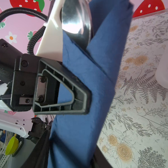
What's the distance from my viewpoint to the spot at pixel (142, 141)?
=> Around 29.1 centimetres.
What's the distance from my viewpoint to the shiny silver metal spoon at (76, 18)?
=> Around 6.8 centimetres.
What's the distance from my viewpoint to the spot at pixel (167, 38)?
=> Around 40.5 centimetres.
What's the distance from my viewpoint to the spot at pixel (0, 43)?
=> Around 13.8 centimetres.
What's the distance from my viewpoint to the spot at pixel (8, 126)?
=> Around 31.7 centimetres.
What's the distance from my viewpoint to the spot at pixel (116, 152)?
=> Around 30.7 centimetres.
